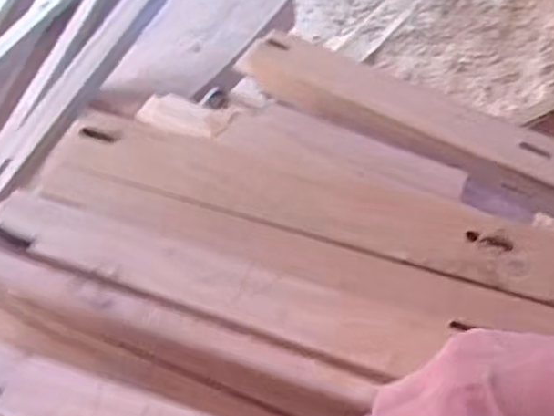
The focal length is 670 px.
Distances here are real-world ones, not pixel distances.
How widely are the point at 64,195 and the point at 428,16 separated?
177.4 cm

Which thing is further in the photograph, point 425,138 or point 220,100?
point 220,100

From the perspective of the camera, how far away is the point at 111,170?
1.861 ft

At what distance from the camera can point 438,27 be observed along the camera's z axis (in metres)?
2.066

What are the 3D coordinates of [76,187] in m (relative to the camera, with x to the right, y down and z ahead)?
(-0.164, -0.017, 0.559)

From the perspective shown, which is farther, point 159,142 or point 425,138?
point 425,138

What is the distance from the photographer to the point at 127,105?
116.2 cm

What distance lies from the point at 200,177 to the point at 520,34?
1762 mm

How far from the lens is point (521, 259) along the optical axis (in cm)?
49.1

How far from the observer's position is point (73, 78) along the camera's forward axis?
1.173m

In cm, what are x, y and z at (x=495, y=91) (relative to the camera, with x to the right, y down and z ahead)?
(64.5, -34.3, 193.5)

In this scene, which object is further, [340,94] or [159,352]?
[340,94]

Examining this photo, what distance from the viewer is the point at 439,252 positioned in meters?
0.502

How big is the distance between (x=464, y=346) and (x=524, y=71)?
181.9cm

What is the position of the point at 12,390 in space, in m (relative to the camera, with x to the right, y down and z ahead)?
(-0.162, 0.112, 0.419)

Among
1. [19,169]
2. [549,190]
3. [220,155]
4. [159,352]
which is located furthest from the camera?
[19,169]

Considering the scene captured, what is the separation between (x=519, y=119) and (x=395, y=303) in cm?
147.6

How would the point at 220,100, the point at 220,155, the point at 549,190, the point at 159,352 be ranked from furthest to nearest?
the point at 220,100, the point at 549,190, the point at 220,155, the point at 159,352

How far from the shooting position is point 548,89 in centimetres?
187.6

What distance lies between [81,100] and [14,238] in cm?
70.4

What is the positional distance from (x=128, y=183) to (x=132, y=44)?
0.725 meters

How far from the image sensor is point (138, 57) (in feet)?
3.918

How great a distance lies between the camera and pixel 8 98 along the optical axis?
5.903ft
